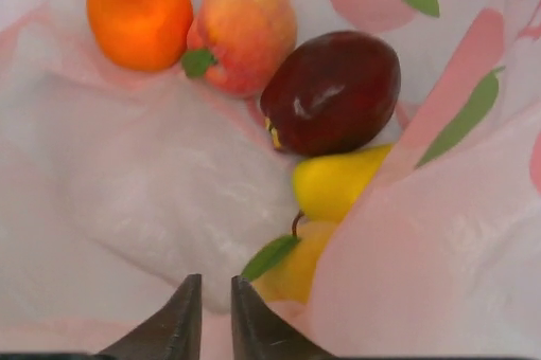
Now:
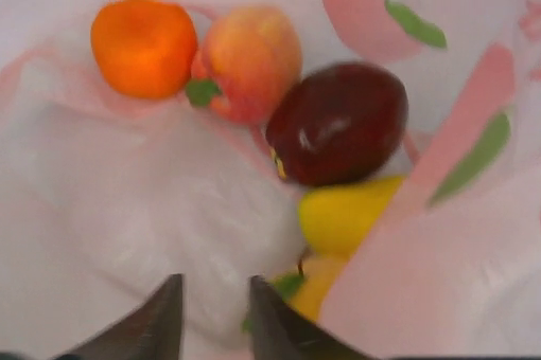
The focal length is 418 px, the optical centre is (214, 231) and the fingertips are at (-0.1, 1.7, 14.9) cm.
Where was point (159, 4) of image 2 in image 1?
out of view
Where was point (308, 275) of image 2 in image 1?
[301, 237]
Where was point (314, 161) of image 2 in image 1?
[308, 129]
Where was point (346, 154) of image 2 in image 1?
[339, 121]
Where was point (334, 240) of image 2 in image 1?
[327, 205]
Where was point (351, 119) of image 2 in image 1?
[345, 86]
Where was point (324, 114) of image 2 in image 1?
[318, 82]
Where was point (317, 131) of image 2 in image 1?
[311, 99]
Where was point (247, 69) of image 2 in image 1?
[242, 38]
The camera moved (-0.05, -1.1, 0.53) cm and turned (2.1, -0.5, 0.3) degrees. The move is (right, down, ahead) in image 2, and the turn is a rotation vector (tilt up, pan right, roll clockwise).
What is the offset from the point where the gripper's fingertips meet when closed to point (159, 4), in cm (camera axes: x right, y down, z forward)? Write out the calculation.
Match in image 1: out of view, so can't triangulate
Depth by eye: about 28.7 cm
Right of the camera = (x - centre x) * depth / focal length = (159 - 214) * 28.7 / 418 = -3.8 cm
Down from the camera = (y - centre y) * depth / focal length = (4 - 231) * 28.7 / 418 = -15.6 cm
Offset = (right, down, depth) - fingertips = (-3.8, -15.6, 28.7) - (-0.1, 1.7, 14.9) = (-3.7, -17.3, 13.8) cm
Would closing now pinch that exact spot? no
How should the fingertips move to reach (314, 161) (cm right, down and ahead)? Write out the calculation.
Match in image 1: (308, 129)
Lens distortion: small
Without the rotation = (308, 129) rotated by (-2.1, 0.5, -0.3) degrees = (311, 144)
Parallax in y = 144 - 161 = -17 px
Pixels from centre = 144 - 231 = -87 px
Depth = (focal length * move down - pixels from centre * move ahead) / parallax = (418 * (-1.1) - (-87) * 0.53) / (-17) = (-459.8 - (-46.11)) / (-17) = -413.69 / (-17) = 24.3 cm
Right of the camera = (x - centre x) * depth / focal length = (314 - 214) * 24.3 / 418 = 5.8 cm
Down from the camera = (y - centre y) * depth / focal length = (161 - 231) * 24.3 / 418 = -4.1 cm
Offset = (right, down, depth) - fingertips = (5.8, -4.1, 24.3) - (-0.1, 1.7, 14.9) = (5.9, -5.8, 9.4) cm
Would closing now pinch that exact spot? no
